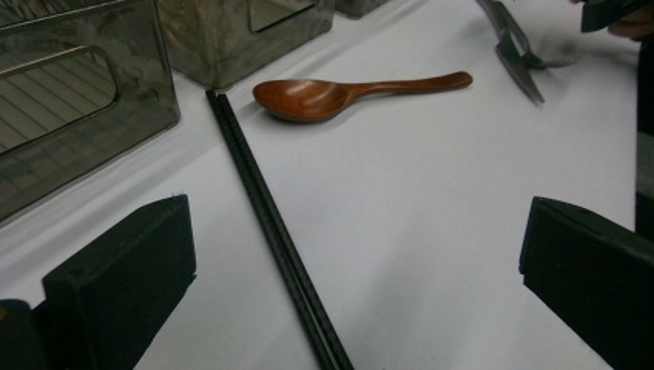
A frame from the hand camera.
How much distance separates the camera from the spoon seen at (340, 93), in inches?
9.1

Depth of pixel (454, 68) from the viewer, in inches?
11.9

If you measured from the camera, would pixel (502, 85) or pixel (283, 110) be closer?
pixel (283, 110)

